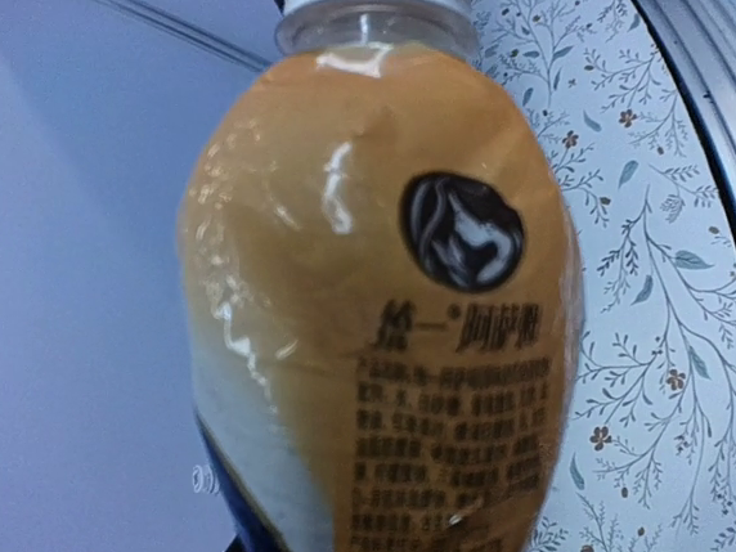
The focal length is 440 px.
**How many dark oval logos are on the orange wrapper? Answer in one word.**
One

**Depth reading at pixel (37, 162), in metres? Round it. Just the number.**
0.56

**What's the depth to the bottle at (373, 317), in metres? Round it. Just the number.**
0.04

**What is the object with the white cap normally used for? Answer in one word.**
Drinking

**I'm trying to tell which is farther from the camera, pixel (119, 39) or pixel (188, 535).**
pixel (119, 39)

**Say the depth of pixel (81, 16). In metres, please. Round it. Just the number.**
0.65

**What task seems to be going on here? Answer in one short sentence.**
A bottle is being held or shown close to the camera.

